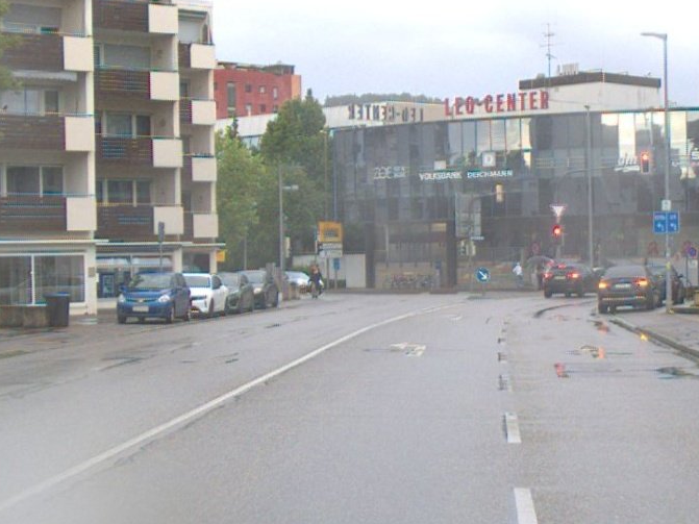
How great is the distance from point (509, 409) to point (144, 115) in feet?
191

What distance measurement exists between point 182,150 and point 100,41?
18.9ft

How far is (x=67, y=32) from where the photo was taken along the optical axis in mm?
62947

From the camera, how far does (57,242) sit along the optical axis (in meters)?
60.6

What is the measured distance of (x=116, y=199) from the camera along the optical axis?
7416 cm

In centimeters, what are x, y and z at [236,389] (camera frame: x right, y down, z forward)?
(-139, 150, 2097)

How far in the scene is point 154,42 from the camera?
246ft

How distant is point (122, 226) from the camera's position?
71.4m

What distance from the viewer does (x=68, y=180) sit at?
63056 mm

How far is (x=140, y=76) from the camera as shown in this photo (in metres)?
72.4

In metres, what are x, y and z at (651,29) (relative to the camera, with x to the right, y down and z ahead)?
(4.30, -3.15, 23.75)

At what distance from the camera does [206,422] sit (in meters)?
16.4

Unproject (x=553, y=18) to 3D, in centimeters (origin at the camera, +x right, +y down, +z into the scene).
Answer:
(292, -332, 2393)

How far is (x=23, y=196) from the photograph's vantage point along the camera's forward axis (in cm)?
5952
